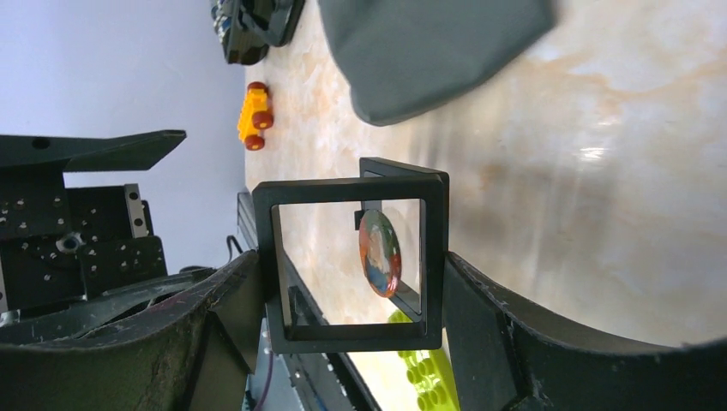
Q: Camera-to-point (480, 56) range? Answer in centimeters. Tell me briefly.
A: 15.8cm, roughly.
Q: Which is further into the scene, point (143, 238) or point (442, 129)? Answer in a sentence.
A: Point (143, 238) sits farther back.
Q: I'd like to know the distance between point (230, 343) and point (418, 379). Answer in centimeters. Tell me briefly.
A: approx 15.7cm
Q: How big is the depth gap between point (418, 379) and point (708, 46)? Answer in centimeters. Tell me briefly.
A: Something like 11.9cm.
